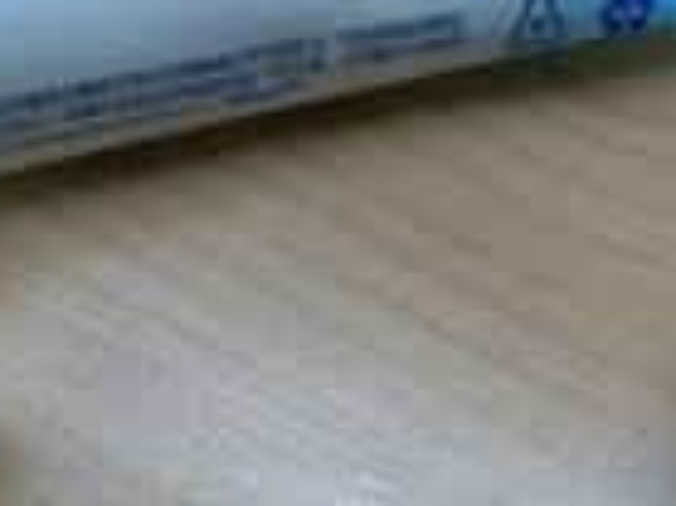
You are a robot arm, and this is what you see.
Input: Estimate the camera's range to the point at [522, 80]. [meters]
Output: 0.129 m
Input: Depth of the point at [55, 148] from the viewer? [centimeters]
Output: 10.7 cm
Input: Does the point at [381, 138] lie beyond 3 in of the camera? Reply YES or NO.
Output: YES
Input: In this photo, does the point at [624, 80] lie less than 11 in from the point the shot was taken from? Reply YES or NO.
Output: YES
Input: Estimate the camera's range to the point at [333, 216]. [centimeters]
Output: 11.9 cm
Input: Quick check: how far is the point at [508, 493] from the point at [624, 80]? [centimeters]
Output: 5.4 cm
